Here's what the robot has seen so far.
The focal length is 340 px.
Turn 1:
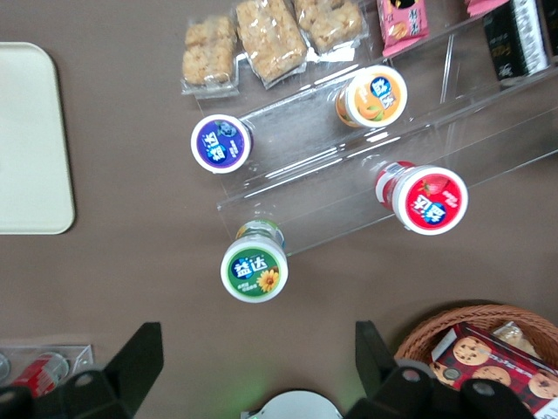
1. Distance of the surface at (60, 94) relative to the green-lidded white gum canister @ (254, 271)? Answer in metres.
0.408 m
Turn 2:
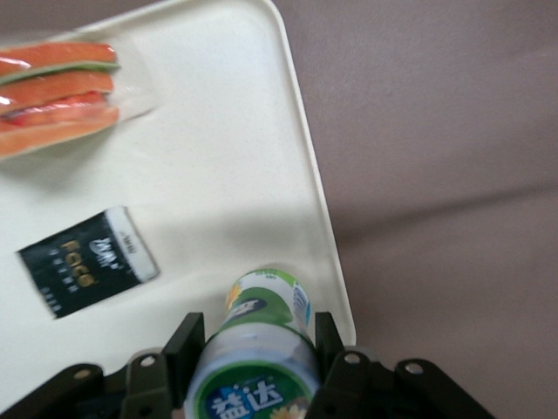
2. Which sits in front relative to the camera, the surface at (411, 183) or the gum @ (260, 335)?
the gum @ (260, 335)
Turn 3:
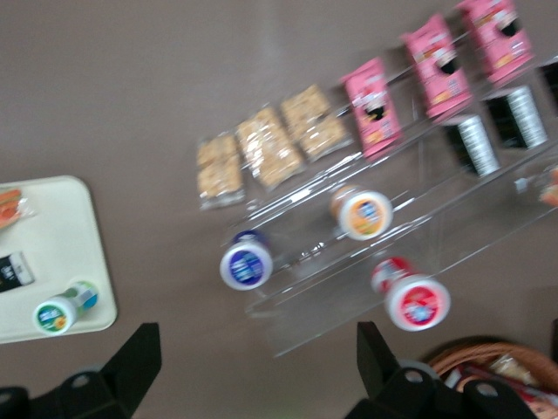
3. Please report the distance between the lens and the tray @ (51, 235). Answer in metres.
0.550 m
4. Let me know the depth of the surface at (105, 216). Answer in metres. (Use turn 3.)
0.549 m
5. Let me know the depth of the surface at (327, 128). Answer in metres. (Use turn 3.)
0.482 m
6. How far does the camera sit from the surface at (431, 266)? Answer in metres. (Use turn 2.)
0.228 m
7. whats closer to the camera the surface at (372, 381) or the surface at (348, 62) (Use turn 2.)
the surface at (372, 381)
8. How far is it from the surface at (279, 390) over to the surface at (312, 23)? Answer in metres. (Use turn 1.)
0.558 m
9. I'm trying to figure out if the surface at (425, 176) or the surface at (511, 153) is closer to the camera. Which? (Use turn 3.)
the surface at (511, 153)
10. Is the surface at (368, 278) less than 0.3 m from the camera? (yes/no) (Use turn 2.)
yes
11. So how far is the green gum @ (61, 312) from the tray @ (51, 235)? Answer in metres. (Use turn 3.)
0.135 m
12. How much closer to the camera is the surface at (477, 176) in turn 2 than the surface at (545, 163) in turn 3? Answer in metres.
0.240 m
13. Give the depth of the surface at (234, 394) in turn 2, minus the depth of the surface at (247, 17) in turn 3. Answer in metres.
-0.379 m
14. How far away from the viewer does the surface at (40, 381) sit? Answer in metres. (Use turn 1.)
0.492 m
